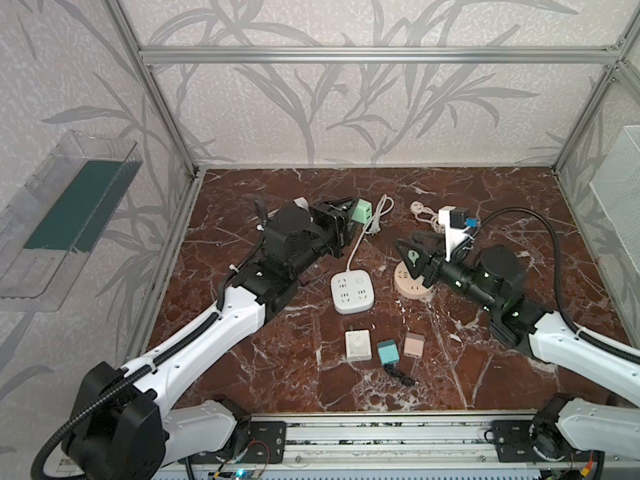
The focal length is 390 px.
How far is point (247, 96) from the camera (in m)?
1.079
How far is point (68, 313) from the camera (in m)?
0.762
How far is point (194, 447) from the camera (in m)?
0.567
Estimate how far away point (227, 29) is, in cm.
93.3
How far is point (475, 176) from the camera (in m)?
1.226
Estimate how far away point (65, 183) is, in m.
0.750
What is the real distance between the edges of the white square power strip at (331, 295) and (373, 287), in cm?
10.1
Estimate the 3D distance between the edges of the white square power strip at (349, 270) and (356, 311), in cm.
10.3
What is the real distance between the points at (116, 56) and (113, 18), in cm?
8.3
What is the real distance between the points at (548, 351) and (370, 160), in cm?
82.9
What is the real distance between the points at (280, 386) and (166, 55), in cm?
83.3
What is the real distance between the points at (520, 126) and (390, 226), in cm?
50.9
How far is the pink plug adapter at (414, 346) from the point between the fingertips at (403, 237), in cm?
27.8
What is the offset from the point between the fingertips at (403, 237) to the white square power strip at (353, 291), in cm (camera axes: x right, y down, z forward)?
-10.2, 14.8, 18.1
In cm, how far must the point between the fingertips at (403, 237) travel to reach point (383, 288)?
26.4
